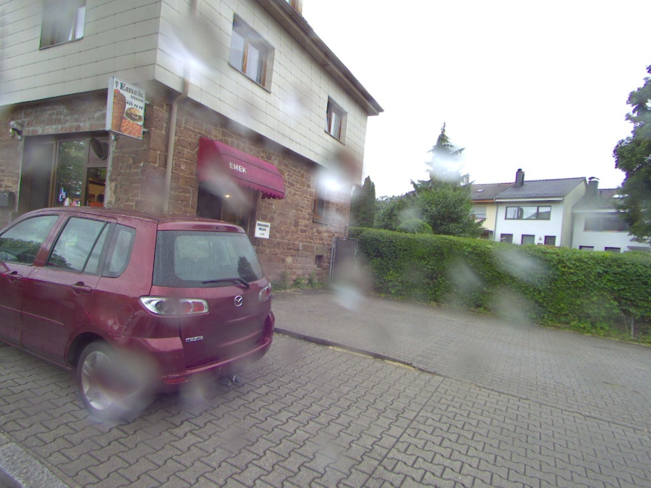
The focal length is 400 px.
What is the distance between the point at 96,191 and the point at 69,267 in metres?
9.31

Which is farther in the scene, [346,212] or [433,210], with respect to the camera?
[433,210]

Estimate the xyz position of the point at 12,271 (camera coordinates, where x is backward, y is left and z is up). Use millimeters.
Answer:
(-3389, 2717, -228)

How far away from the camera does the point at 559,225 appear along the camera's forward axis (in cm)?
3731

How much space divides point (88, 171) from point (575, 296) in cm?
1229

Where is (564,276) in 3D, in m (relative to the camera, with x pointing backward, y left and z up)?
(-10.98, -6.41, -0.84)

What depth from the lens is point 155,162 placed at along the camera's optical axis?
24.6 feet

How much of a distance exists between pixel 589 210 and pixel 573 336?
33959 millimetres

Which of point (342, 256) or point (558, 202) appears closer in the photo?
point (342, 256)

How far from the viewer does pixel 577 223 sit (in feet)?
129

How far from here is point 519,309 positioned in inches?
449

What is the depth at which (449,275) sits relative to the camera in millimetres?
12175

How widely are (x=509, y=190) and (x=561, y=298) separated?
115 feet

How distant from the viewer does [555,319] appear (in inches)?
430

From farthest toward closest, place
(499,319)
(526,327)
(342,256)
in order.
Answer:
1. (342,256)
2. (499,319)
3. (526,327)

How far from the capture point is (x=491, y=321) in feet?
34.2

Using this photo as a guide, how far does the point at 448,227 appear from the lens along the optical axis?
18392mm

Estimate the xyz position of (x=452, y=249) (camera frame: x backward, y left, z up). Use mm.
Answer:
(-12258, -3823, -174)

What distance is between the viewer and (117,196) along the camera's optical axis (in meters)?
7.74

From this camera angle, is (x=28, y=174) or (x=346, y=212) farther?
(x=346, y=212)

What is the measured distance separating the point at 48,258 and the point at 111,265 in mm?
774

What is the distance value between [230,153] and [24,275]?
557 cm

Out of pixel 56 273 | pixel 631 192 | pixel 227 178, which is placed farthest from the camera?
pixel 631 192
